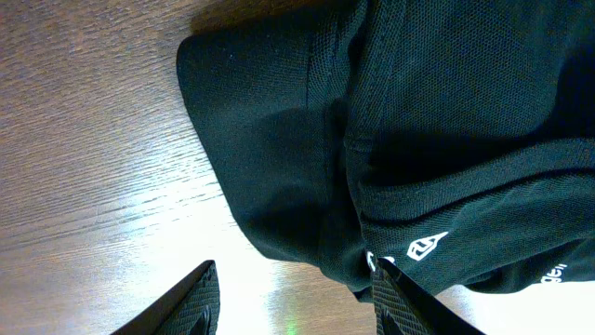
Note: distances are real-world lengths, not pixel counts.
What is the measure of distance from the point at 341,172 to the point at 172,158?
0.305ft

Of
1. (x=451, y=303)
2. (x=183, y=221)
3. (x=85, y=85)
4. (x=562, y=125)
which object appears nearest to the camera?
(x=562, y=125)

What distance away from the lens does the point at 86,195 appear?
186 millimetres

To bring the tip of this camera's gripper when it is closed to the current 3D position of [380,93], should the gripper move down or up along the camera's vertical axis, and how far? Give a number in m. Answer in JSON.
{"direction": "up", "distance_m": 0.059}

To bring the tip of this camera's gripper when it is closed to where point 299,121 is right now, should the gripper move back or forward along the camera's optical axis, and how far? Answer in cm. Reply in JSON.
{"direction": "forward", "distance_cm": 3.6}

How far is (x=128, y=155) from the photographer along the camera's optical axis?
16.6 cm

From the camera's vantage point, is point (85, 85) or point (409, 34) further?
point (85, 85)

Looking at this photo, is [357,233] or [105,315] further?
[105,315]

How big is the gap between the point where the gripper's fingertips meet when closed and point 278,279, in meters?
0.161

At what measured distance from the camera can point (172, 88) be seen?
14.0 centimetres

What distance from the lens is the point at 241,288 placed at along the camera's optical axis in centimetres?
25.5

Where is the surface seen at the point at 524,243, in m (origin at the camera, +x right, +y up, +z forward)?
(0.104, -0.035, 0.138)

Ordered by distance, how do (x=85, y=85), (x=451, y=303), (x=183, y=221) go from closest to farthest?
(x=85, y=85) → (x=183, y=221) → (x=451, y=303)

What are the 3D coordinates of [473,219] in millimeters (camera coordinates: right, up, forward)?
(73, -21, 126)

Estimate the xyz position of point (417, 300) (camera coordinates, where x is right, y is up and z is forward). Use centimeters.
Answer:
(2.6, -2.9, 6.6)

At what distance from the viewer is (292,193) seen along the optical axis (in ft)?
0.555

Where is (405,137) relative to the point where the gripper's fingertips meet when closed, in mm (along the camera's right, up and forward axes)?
(41, 45, 19)

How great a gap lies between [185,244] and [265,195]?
0.274 ft

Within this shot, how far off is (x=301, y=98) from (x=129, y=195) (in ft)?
0.439

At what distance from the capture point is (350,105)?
0.361 feet

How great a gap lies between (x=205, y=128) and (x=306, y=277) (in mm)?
154

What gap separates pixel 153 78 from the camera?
137mm

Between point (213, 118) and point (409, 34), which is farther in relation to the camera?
point (213, 118)

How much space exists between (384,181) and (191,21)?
10.1cm

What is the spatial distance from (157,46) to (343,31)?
82 mm

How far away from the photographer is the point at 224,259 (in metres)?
0.227

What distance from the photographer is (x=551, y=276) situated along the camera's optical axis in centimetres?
19.9
